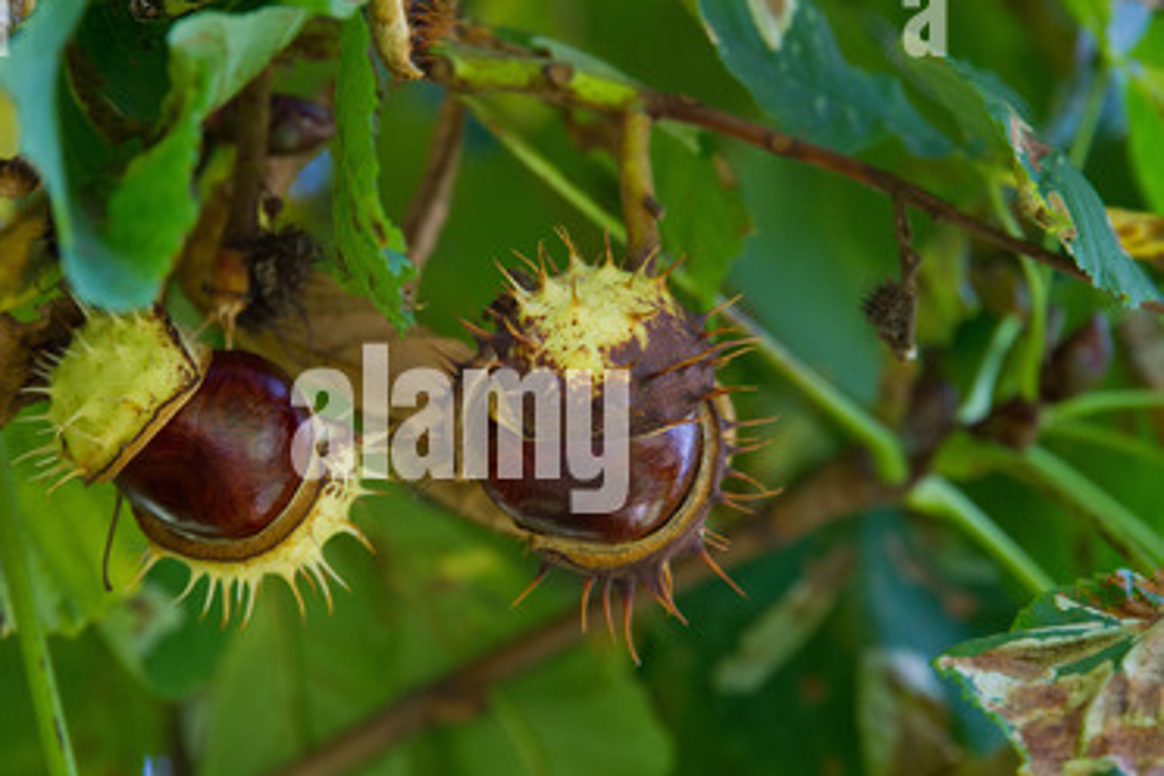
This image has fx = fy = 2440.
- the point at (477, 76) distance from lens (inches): 14.2
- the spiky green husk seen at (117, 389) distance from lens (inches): 12.7
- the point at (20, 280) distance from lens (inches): 14.8
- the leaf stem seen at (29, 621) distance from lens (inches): 13.9
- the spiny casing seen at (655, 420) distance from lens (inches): 12.9
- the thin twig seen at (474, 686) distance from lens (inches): 20.4
